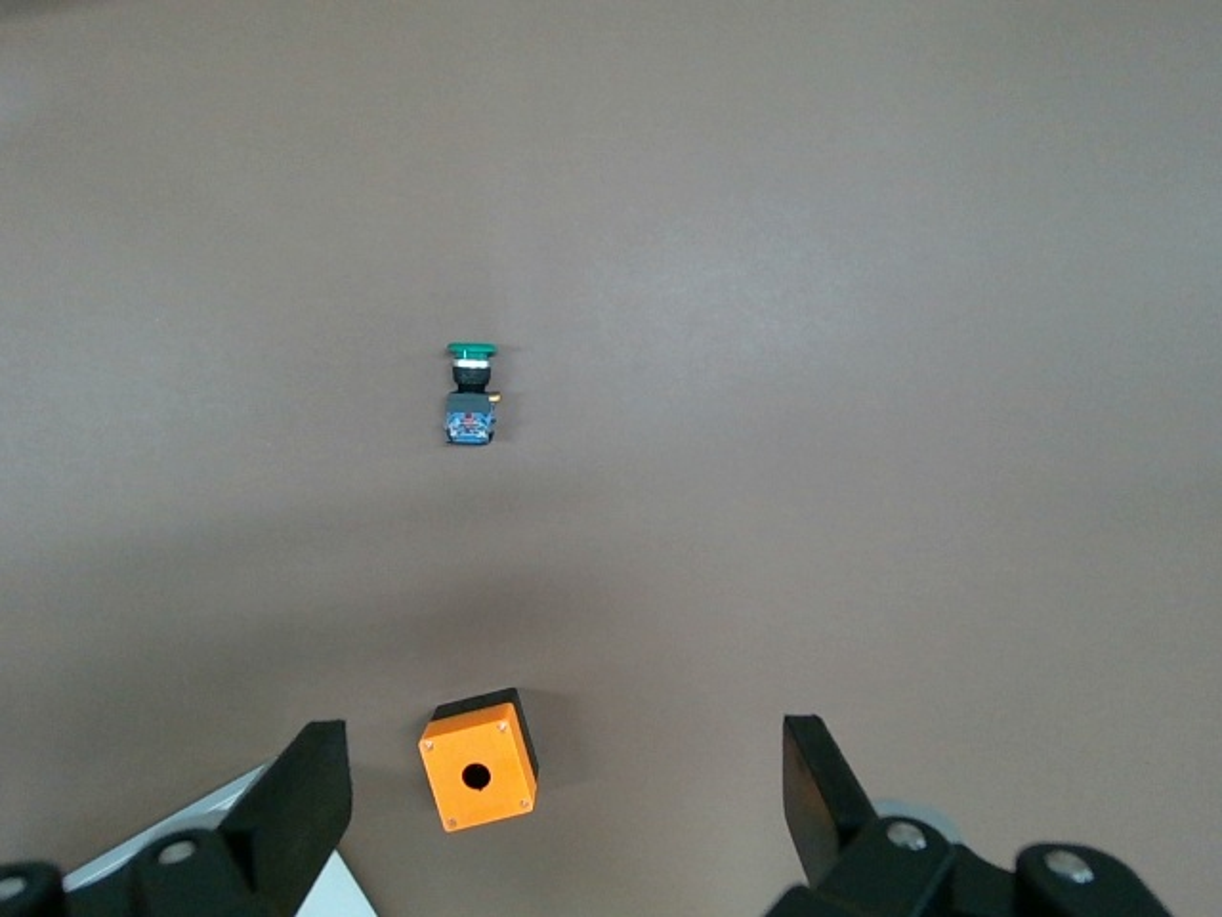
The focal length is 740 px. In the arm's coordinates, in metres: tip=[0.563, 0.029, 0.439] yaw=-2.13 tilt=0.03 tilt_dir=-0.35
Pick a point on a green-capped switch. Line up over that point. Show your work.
Green-capped switch: pixel (470, 396)
Going straight down, the gripper lands at: (600, 487)
Offset right in the image ≈ -0.099 m
Offset up in the image ≈ 0.075 m
Image right, in the arm's axes = (cos(yaw), sin(yaw)) = (cos(-2.13), sin(-2.13)) = (-0.531, -0.848)
Image up, in the arm's axes = (-sin(yaw), cos(yaw)) = (0.848, -0.531)
Move = offset right × image right + offset up × image up = -0.099 × (-0.531, -0.848) + 0.075 × (0.848, -0.531) = (0.116, 0.044) m
Target = tip + move = (0.563, 0.029) + (0.116, 0.044) = (0.679, 0.073) m
Length of the move = √(0.116² + 0.044²) = 0.124 m
Lined up before moving (within 0.02 m)? 0.124 ≥ 0.02, so no
